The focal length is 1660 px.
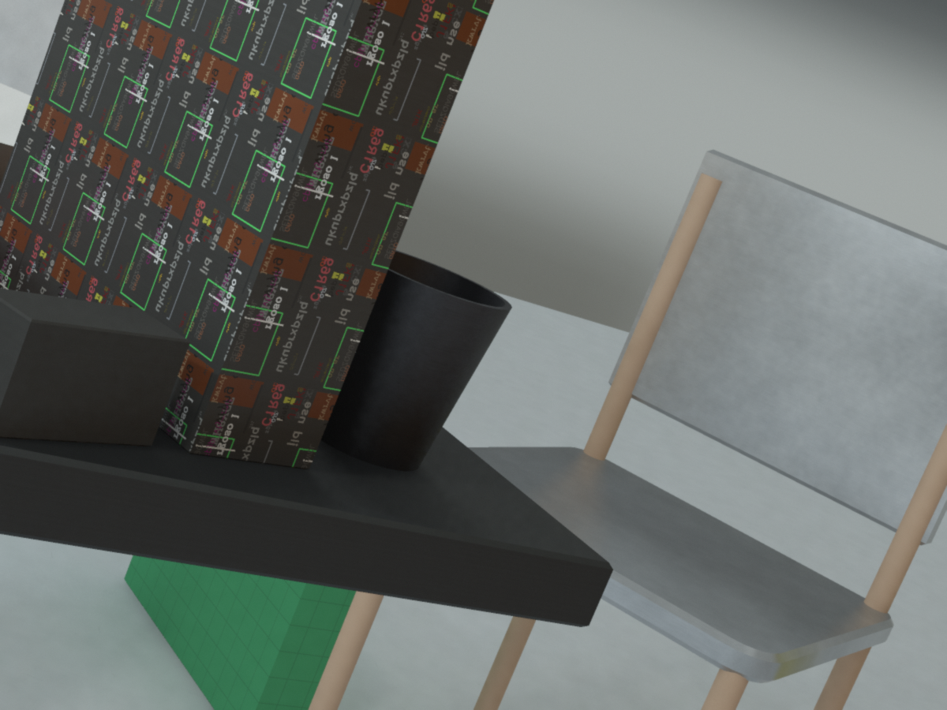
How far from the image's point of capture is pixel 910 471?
1.80 metres

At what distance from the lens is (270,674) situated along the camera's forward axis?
6.316ft

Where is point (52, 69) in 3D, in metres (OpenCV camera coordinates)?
(-0.180, -0.122, 0.707)

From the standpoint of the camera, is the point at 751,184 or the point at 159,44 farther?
the point at 751,184

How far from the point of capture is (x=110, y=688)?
1.96 meters

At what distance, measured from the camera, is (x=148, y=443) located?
585 millimetres

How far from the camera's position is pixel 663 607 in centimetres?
150.7

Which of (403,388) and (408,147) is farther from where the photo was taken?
(403,388)

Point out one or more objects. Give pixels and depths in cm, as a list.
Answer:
- cup (413,363): 66.6 cm

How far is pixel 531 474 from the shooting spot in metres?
1.78

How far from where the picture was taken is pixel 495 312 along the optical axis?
67.2cm

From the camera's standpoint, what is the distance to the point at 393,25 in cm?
57.9

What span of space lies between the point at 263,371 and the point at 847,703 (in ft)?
8.74

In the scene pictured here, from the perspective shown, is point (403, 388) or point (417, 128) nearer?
point (417, 128)

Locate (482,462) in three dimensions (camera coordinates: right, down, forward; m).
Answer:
(0.004, 0.049, 0.757)

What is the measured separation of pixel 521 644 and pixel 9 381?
155.2cm

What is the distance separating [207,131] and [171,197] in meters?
0.03

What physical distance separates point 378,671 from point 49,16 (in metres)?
1.29
